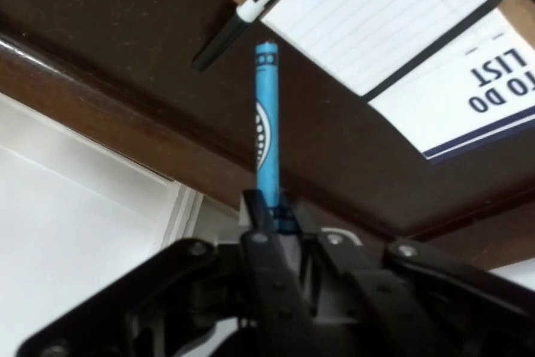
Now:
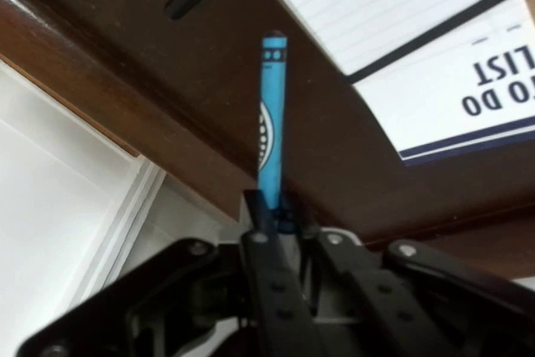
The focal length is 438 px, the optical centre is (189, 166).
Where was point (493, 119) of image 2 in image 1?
[501, 113]
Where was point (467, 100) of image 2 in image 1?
[473, 100]
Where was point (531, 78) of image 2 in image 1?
[525, 73]
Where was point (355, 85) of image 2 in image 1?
[370, 103]
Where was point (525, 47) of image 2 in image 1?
[512, 50]
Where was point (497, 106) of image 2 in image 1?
[501, 101]
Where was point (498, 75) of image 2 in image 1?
[495, 75]
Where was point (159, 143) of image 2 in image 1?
[202, 174]
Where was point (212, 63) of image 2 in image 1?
[239, 99]
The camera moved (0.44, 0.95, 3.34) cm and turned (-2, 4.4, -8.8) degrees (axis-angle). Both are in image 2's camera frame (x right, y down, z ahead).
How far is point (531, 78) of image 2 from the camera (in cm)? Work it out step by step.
Match in image 1: (525, 73)
Lens distortion: small
With the camera's turn undone = (525, 73) rotated by (2, -4.4, 8.8) degrees = (487, 110)
Disparity in x = 487 - 531 = -44 px
Pixels from centre = 487 - 189 = 298 px
Depth = (focal length * move right - pixels from centre * move ahead) / disparity = (438 * 0.44 - 298 * 3.34) / (-44) = (192.72 - 995.32) / (-44) = -802.6 / (-44) = 18.2 cm
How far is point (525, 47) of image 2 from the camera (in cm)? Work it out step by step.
Match in image 1: (512, 50)
Lens distortion: small
With the camera's turn undone = (512, 50) rotated by (2, -4.4, 8.8) degrees = (479, 86)
Disparity in x = 479 - 525 = -46 px
Pixels from centre = 479 - 189 = 290 px
Depth = (focal length * move right - pixels from centre * move ahead) / disparity = (438 * 0.44 - 290 * 3.34) / (-46) = (192.72 - 968.6) / (-46) = -775.88 / (-46) = 16.9 cm
